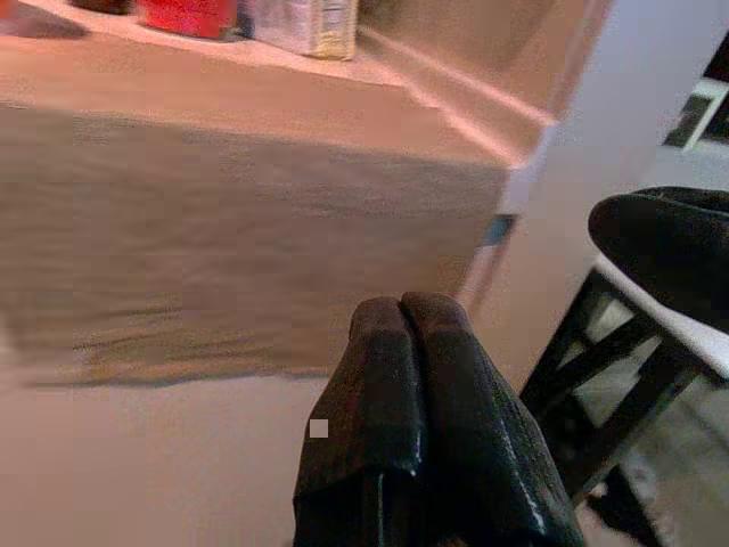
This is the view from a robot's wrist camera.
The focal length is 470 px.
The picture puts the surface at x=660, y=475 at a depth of 98 centimeters.
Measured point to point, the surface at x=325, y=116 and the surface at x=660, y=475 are 109 centimeters apart.
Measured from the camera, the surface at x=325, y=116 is 28 centimeters away.
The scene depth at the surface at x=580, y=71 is 26 centimeters.
